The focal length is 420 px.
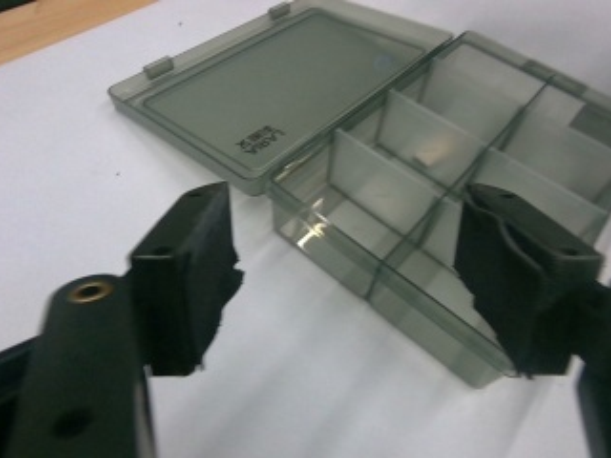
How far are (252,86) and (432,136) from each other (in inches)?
5.22

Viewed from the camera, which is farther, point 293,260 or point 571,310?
point 293,260

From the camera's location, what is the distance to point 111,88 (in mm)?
265

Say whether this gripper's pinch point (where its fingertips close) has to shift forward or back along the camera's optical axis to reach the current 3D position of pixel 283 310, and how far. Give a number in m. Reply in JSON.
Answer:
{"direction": "forward", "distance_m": 0.091}

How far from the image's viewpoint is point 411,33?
35.1 cm

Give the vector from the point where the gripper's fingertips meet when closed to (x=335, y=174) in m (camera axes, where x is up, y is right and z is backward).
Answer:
(0.026, 0.009, -0.126)

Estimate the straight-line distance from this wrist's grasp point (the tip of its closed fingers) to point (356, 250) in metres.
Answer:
0.069

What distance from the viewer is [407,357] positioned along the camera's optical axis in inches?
7.43

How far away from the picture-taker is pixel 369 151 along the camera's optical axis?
0.206 m

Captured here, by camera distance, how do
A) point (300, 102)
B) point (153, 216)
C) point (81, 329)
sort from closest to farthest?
1. point (81, 329)
2. point (153, 216)
3. point (300, 102)

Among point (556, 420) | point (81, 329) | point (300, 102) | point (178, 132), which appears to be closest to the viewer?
point (81, 329)

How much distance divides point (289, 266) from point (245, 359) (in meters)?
0.052

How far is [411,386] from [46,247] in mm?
187

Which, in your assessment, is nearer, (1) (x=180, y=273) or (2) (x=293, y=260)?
(1) (x=180, y=273)

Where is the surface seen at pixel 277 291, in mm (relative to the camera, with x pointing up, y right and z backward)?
(-30, -13, -204)

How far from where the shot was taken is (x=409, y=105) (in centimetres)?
23.0

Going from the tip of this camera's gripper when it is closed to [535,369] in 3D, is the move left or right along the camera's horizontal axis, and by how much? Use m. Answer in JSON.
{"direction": "right", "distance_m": 0.038}

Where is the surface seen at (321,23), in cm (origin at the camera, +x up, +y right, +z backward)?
(17.3, 1.4, -34.8)

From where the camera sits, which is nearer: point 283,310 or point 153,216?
point 283,310

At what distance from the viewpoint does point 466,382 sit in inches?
7.19

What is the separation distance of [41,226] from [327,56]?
8.97 inches

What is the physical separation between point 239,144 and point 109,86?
91 mm

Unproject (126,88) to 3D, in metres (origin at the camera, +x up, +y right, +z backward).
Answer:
(0.093, -0.118, -0.277)

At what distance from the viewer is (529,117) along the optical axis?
0.236m

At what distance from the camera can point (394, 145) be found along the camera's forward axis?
254 mm

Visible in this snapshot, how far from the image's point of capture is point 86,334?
64 mm
